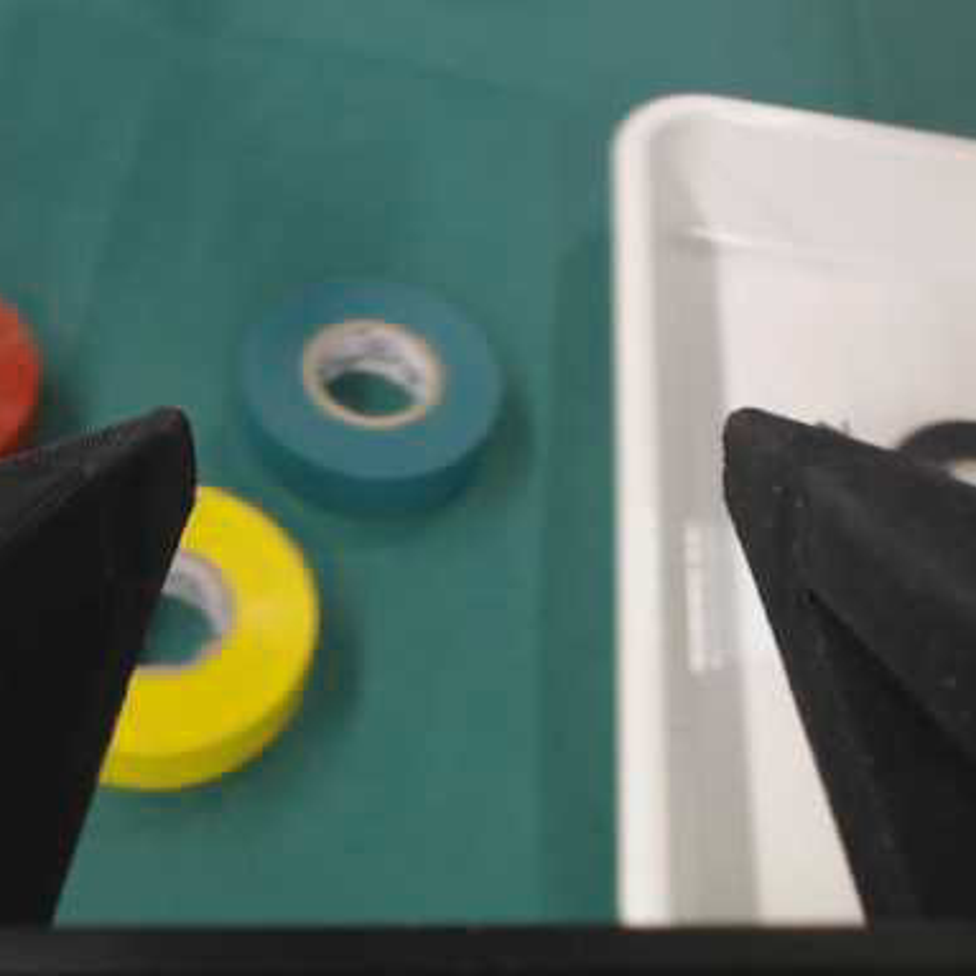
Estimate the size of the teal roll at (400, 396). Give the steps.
Physical size ≈ 6.8 cm
Opposite edges: (245, 396), (500, 396)
Apparent size = 500 - 245 = 255 px
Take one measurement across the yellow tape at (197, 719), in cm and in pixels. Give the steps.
Physical size ≈ 6.7 cm
Opposite edges: (180, 786), (272, 524)
Apparent size = √((272 - 180)² + (786 - 524)²) = 278 px
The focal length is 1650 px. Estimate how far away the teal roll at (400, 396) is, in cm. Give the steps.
Distance = focal length · physical size / apparent size = 1650 · 6.8 / 255 = 44.0 cm
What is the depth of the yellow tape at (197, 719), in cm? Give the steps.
Distance = focal length · physical size / apparent size = 1650 · 6.7 / 278 = 39.8 cm
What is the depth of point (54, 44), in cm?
52.5
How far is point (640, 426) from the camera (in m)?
0.411
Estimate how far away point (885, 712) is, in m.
0.126
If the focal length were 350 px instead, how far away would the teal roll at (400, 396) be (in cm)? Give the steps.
Distance = focal length · physical size / apparent size = 350 · 6.8 / 255 = 9.3 cm
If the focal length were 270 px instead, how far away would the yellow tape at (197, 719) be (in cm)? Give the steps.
Distance = focal length · physical size / apparent size = 270 · 6.7 / 278 = 6.5 cm
